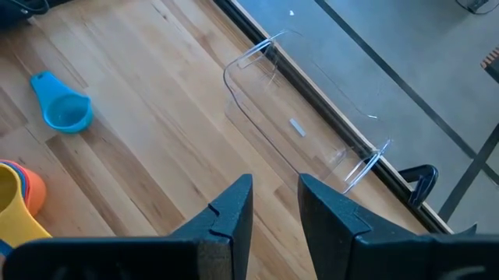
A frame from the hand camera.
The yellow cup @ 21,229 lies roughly 0.349m from the fingertips.
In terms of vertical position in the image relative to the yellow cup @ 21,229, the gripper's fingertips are further up.
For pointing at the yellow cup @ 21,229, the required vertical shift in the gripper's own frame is down.
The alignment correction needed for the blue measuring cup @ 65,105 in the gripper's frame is 0.308m left and 0.030m down.
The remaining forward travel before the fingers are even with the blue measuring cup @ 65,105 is 0.291m.
